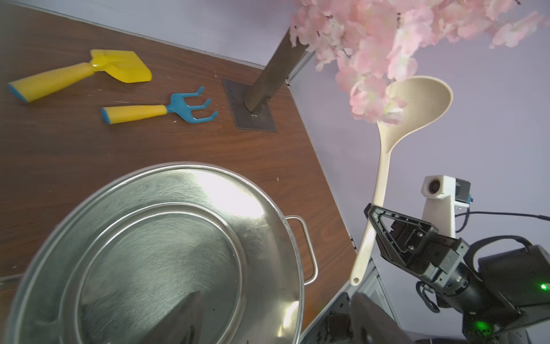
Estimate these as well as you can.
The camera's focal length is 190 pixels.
1. What left-right shift would put the TCP in line with the spoon at <426, 93>?
a. 20.9 cm right
b. 20.9 cm left
a.
2. Along the approach axis, how far is the spoon at <426, 93> ahead of the jaws?
a. 12.6 cm
b. 41.0 cm
c. 22.7 cm
d. 7.0 cm
c.
3. From the hand camera, give the spoon at <426, 93>'s vertical offset from the gripper centerline.
a. 7.3 cm up
b. 7.3 cm down
a.
